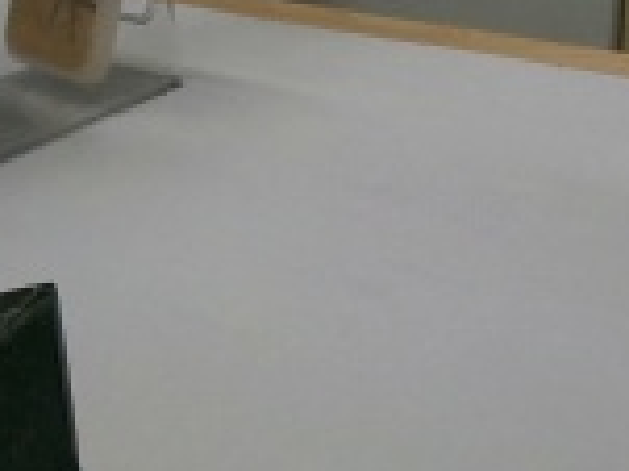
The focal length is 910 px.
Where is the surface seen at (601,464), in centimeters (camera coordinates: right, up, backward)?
(6.9, -5.5, -21.0)

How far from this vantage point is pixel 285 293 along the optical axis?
0.291 metres

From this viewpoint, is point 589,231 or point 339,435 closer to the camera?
point 339,435

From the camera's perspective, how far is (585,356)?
0.247 m

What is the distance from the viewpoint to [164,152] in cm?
40.0

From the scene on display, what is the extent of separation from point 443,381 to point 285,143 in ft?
0.590

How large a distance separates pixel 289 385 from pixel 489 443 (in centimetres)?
5.9

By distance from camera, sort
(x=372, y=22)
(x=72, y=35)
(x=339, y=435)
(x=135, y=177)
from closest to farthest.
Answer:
(x=339, y=435) → (x=135, y=177) → (x=72, y=35) → (x=372, y=22)

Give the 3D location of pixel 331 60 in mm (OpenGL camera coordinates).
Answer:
(10, 94, -492)

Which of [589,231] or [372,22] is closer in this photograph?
[589,231]

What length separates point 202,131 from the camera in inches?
16.51

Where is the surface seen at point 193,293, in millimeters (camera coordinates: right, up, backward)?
(-38, -19, -296)

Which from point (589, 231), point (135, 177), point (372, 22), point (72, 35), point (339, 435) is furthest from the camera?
point (372, 22)

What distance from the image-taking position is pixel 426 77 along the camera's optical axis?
45.7 cm

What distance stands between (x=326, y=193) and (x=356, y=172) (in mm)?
20

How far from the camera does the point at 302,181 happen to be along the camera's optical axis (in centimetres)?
36.4

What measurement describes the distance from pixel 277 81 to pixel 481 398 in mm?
268

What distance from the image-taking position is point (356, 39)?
0.524 m

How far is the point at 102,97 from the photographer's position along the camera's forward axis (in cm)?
44.8

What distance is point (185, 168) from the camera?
38.4cm

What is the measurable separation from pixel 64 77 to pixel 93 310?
178mm

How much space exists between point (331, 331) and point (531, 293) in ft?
0.207

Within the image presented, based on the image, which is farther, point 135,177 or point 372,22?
point 372,22
